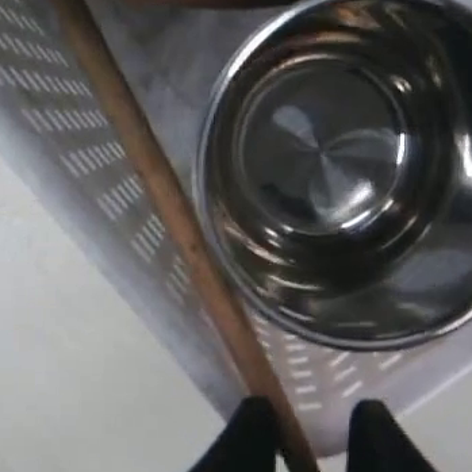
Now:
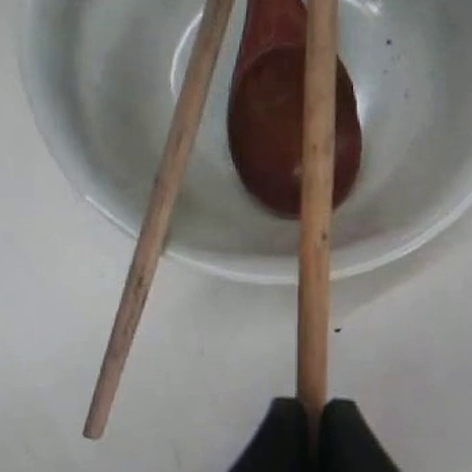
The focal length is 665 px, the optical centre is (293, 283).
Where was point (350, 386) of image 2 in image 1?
out of view
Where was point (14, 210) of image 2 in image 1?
out of view
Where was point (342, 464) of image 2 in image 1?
on the gripper
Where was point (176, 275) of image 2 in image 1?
out of view
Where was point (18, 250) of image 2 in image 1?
out of view
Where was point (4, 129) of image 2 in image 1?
out of view
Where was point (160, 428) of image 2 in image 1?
out of view
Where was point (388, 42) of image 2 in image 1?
out of view
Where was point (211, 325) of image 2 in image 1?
out of view
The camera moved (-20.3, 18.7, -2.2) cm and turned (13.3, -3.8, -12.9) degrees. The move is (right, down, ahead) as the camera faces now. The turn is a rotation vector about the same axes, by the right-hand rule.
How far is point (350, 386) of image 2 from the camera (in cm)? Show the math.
In image 1: out of view, so can't triangulate
Depth by eye: about 21.8 cm
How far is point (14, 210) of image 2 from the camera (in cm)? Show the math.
In image 1: out of view, so can't triangulate
Depth by eye: about 21.8 cm
